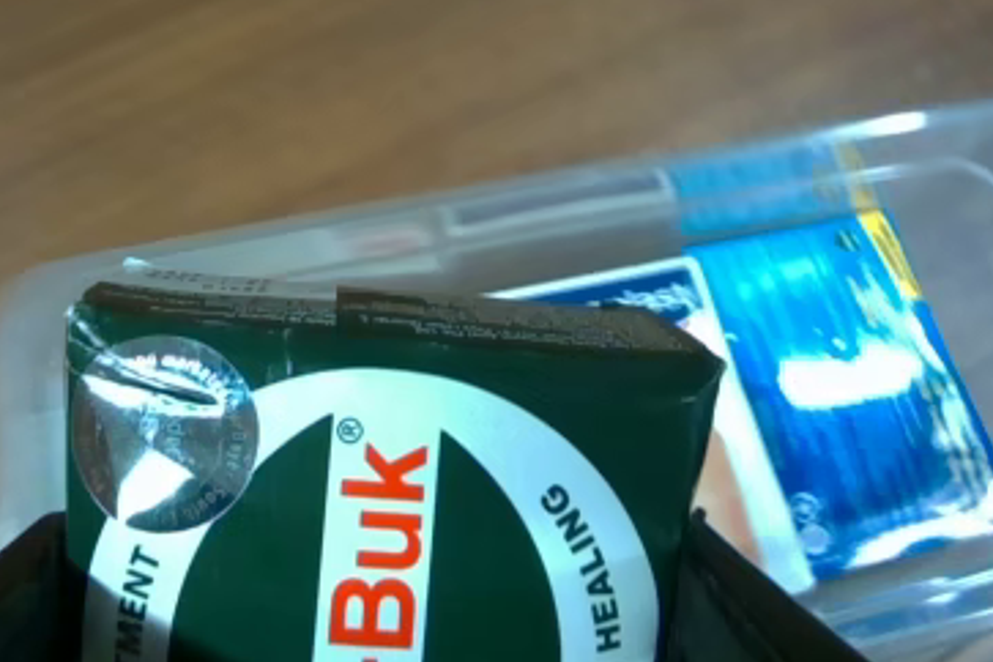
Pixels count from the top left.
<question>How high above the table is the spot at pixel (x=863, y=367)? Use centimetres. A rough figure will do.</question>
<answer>Around 4 cm</answer>
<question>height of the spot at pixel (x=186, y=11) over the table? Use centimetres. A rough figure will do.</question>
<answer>Around 0 cm</answer>
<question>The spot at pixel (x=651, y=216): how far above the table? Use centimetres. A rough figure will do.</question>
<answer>Around 6 cm</answer>
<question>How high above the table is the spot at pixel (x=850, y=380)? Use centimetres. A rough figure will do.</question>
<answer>Around 4 cm</answer>
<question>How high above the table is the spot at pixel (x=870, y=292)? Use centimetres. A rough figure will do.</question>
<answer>Around 4 cm</answer>
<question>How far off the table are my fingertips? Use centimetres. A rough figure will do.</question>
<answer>Around 21 cm</answer>
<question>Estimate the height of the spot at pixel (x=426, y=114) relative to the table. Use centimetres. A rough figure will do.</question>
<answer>Around 0 cm</answer>
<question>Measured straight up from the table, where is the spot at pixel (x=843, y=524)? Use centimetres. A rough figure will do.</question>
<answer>Around 4 cm</answer>
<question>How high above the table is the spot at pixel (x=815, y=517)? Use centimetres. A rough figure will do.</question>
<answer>Around 4 cm</answer>
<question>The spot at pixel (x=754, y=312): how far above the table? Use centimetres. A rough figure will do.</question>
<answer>Around 4 cm</answer>
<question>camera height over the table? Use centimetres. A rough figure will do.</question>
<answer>Around 31 cm</answer>
